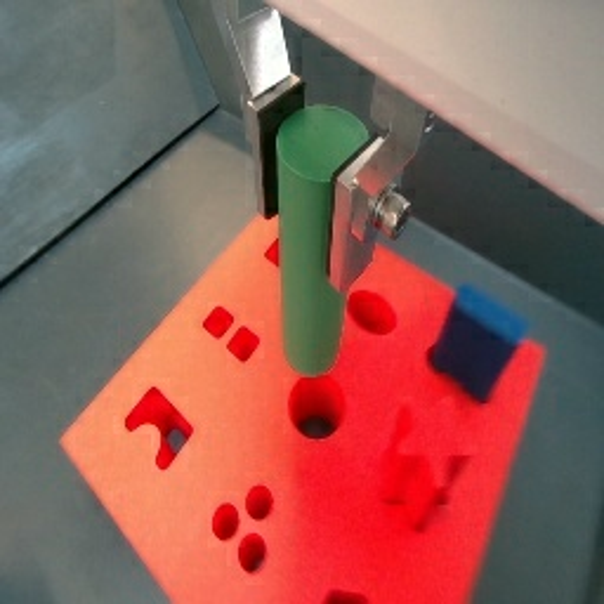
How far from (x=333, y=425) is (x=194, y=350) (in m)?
0.109

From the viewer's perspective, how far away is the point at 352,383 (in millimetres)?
243

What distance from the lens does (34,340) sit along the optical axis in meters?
0.330

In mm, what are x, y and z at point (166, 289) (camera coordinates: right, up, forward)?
(-123, 9, 352)

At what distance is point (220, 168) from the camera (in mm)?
437

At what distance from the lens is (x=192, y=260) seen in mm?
368

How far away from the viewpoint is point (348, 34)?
7.8cm

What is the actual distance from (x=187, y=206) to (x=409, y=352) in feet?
0.892

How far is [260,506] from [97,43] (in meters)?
0.431

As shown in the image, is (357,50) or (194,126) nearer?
(357,50)

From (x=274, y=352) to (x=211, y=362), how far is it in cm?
4.4

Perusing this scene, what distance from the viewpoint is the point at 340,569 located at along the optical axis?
0.630 feet

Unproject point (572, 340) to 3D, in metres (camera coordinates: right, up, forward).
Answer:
(0.235, -0.025, 0.309)

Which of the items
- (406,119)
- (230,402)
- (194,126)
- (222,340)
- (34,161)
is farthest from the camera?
(194,126)

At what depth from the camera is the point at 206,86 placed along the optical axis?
19.26 inches

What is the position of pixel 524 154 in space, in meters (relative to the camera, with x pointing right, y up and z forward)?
(0.040, 0.019, 0.063)

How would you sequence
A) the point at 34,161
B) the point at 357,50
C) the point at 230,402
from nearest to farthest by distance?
the point at 357,50 < the point at 230,402 < the point at 34,161

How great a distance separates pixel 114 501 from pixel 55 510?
8.5 cm

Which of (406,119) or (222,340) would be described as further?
(222,340)

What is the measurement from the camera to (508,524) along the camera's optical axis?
0.244 m

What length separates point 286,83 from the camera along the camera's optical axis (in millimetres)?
137

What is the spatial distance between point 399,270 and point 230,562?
193 mm

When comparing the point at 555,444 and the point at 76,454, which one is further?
the point at 555,444
